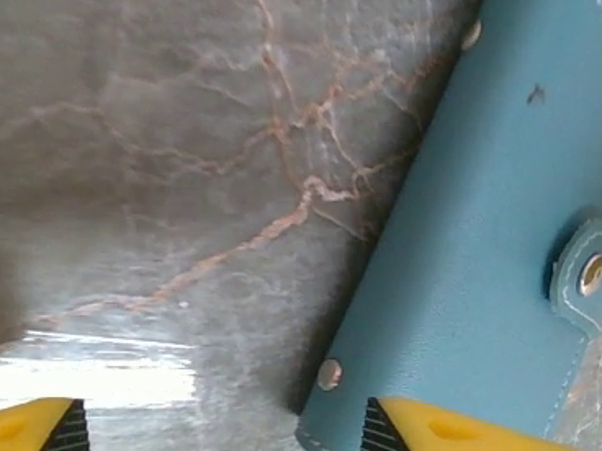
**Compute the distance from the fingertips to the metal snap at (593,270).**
Approx. 94 mm

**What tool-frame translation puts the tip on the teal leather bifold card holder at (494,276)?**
54 mm to the right; 0 mm up; 40 mm forward

